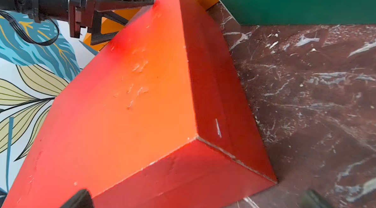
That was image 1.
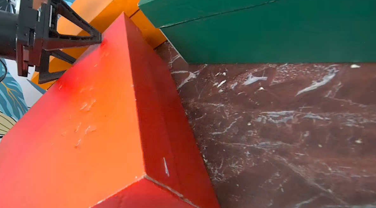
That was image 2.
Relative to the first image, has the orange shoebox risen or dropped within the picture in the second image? Dropped.
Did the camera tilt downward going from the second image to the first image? Yes.
